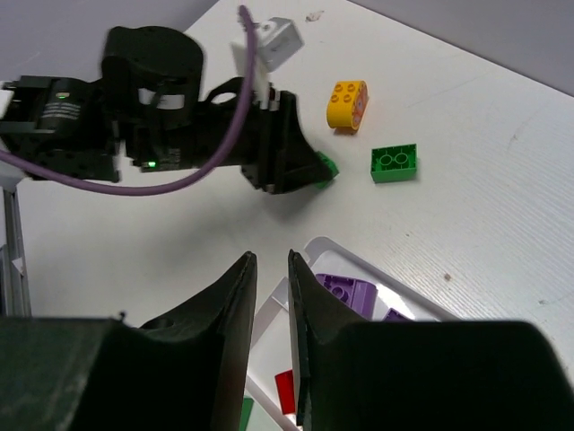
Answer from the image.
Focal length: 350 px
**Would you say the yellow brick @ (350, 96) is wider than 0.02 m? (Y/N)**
Y.

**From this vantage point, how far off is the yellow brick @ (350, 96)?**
I'd say 0.410 m.

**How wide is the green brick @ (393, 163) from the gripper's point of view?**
I'd put it at 0.048 m.

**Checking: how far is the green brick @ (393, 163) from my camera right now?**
Its depth is about 0.381 m.

